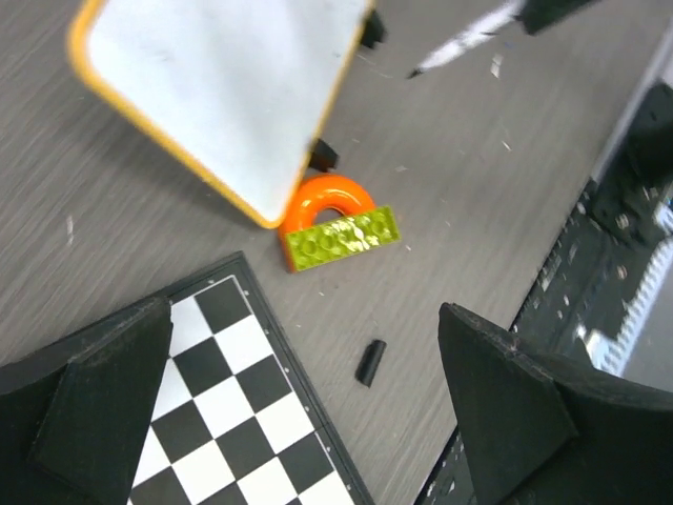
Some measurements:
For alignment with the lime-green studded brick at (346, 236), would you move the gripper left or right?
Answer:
Right.
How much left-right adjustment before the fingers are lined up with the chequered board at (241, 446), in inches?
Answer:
2 in to the left.
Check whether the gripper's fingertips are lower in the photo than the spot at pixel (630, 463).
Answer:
No.
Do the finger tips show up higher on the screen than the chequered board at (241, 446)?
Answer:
Yes.
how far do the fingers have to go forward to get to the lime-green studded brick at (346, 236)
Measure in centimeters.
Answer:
18 cm.
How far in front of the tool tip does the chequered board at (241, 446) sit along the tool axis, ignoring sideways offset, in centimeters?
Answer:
3 cm.
